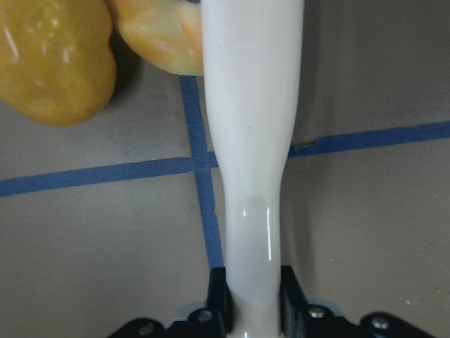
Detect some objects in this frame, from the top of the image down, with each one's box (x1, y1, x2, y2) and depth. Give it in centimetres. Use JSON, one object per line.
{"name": "yellow plastic mango", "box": [0, 0, 116, 126], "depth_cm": 14.3}
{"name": "yellow orange toy fruit", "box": [105, 0, 202, 75], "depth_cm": 15.1}

